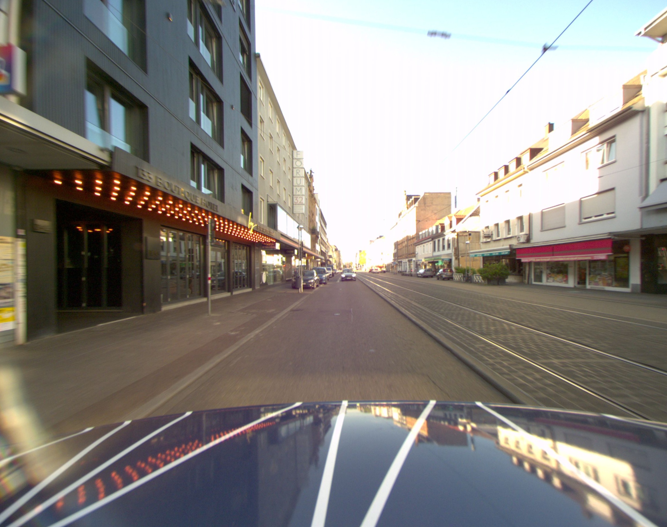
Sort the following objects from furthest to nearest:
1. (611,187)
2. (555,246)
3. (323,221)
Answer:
(323,221), (555,246), (611,187)

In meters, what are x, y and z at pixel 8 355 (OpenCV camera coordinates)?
(-6.10, 1.75, 5.15)

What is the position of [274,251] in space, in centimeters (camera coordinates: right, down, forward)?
(-514, -103, 2302)

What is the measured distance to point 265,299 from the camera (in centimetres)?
1393

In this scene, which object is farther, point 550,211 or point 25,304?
point 550,211

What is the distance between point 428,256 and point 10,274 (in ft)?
174

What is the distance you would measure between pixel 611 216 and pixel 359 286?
18.1 meters

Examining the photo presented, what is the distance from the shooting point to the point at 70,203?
20.8 ft

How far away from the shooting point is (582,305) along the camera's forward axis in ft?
36.6

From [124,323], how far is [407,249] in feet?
219

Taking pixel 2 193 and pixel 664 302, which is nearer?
pixel 2 193

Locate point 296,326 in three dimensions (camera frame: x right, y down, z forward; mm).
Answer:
(-1085, 1893, 7743)

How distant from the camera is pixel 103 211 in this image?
7.19m

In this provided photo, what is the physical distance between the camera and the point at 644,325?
7057 mm

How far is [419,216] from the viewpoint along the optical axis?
6116cm

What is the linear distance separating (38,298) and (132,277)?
2744 mm

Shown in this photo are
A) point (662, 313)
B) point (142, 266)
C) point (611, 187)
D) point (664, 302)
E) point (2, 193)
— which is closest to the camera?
point (2, 193)

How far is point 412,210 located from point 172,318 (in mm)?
63271

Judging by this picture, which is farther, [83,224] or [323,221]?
[323,221]

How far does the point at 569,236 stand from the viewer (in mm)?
18539

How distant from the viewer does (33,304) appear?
18.3 feet

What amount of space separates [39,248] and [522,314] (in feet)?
42.6

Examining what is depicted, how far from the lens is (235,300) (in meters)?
13.4
